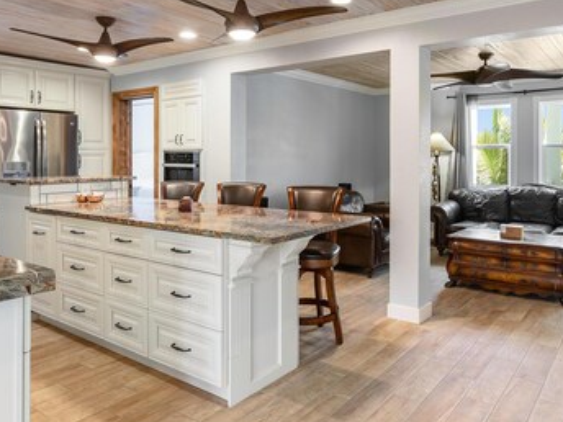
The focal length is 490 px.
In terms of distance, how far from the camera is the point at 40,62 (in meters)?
5.77

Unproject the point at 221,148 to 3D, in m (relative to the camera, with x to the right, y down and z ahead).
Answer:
(-0.62, -0.68, 5.13)

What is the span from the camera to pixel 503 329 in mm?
3706

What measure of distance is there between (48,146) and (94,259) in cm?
312

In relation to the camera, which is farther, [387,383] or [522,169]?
[522,169]

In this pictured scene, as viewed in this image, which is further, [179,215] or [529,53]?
[529,53]

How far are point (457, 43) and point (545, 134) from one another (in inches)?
154

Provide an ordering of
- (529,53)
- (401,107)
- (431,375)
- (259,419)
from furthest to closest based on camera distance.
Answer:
(529,53) > (401,107) > (431,375) > (259,419)

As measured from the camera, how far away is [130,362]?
3.20 m

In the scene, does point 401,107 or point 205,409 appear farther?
point 401,107

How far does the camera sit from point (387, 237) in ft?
17.9

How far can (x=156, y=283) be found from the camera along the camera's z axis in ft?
9.54

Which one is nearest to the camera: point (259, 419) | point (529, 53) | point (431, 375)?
point (259, 419)

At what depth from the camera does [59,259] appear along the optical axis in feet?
11.9

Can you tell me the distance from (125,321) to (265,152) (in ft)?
11.7

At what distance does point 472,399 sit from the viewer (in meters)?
2.69

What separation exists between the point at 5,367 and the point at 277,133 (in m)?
5.29

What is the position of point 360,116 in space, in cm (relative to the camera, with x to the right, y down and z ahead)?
(137, -162, 813)

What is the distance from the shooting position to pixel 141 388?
2.86 m

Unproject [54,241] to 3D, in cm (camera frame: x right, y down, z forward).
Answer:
(-163, 20, 366)

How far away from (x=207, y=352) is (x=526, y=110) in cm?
604

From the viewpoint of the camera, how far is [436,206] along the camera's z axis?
19.8 ft

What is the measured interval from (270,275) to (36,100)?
4437 millimetres
